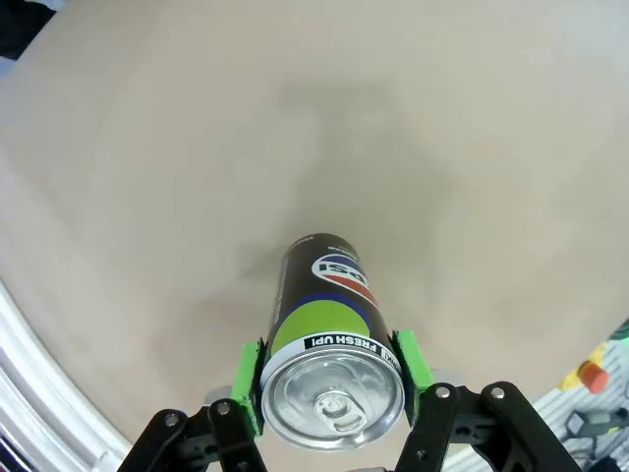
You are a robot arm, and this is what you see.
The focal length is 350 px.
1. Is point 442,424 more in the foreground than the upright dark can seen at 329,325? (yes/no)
yes
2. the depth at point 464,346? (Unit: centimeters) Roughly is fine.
29 cm
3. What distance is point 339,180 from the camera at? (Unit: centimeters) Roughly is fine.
25 cm
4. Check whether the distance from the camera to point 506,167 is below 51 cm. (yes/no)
yes
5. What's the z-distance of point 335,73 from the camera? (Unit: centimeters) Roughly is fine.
23 cm
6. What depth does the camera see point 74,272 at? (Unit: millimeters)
266 mm
